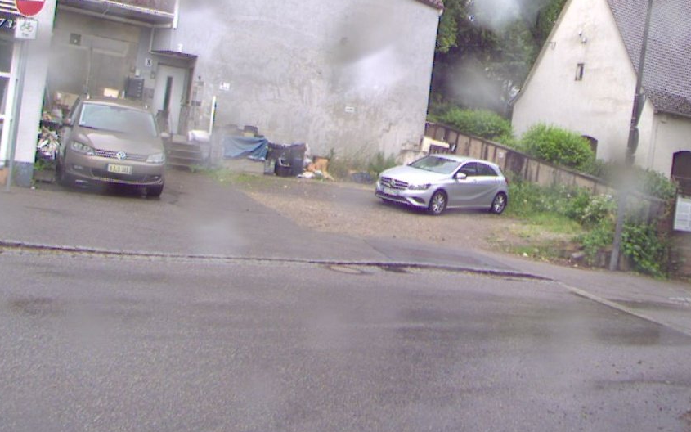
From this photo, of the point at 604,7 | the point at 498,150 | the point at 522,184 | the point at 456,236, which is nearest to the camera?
the point at 456,236

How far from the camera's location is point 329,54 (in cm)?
2680

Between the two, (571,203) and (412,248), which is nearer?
(412,248)

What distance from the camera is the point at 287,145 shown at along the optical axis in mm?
26563

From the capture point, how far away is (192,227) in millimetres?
12984

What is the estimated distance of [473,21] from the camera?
5029 cm

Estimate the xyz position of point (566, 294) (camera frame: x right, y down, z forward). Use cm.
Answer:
(363, 123, 1303)

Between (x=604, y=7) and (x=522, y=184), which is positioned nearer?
(x=522, y=184)

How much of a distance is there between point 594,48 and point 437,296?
25033 millimetres

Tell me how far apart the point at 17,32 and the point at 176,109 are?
1376cm

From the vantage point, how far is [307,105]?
1053 inches

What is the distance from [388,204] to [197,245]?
9.94m

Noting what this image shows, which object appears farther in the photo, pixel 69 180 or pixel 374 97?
pixel 374 97

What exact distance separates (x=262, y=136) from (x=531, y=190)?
8839mm

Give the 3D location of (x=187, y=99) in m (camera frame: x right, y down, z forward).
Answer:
(-4.98, -3.62, 26.35)

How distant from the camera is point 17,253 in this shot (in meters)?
8.96

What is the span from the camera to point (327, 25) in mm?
26630

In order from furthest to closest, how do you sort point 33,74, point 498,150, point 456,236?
point 498,150
point 456,236
point 33,74

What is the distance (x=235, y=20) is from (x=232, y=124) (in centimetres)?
311

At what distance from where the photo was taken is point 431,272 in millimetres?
13190

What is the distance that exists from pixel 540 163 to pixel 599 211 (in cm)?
451

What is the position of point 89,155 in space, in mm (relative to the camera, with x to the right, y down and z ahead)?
(-4608, -1096, 15190)

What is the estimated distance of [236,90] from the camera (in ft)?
84.6
